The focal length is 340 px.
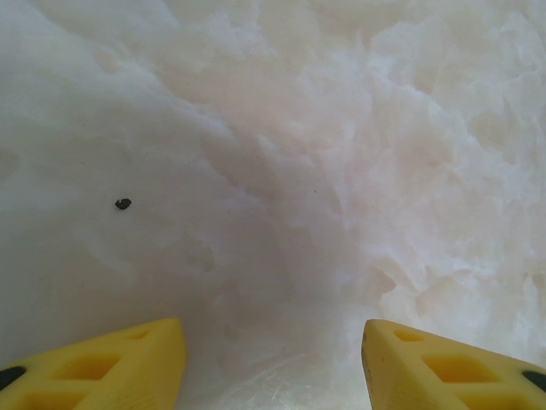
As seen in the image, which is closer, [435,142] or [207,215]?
[207,215]

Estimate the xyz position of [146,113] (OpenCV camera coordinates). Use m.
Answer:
(-0.035, -0.025, 0.095)

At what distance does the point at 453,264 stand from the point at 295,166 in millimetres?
81

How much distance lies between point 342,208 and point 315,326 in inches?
1.61

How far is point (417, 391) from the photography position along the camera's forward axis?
2.40 inches

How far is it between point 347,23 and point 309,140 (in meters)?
0.048

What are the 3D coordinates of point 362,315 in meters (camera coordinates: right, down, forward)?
(0.032, 0.039, 0.121)

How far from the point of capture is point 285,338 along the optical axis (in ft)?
0.355

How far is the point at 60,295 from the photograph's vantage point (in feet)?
0.276

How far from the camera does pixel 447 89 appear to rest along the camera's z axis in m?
0.146

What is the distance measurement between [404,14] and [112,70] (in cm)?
11.4

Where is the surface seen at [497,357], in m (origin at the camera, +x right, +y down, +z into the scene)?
(0.046, 0.031, 0.069)

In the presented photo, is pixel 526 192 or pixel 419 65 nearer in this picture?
pixel 419 65

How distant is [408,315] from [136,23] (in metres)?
0.133

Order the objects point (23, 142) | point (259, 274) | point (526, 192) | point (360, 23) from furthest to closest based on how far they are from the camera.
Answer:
point (526, 192) > point (360, 23) > point (259, 274) > point (23, 142)

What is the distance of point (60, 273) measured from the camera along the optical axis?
0.084 meters

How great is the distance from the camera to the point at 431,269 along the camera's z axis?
13.5cm

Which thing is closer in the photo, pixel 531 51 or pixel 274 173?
pixel 274 173

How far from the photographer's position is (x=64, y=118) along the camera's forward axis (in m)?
0.087

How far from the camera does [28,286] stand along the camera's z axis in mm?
82

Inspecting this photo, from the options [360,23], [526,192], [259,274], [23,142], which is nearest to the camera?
[23,142]

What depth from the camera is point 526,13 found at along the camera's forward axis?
0.172 meters

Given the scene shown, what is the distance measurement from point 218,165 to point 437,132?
0.308 ft
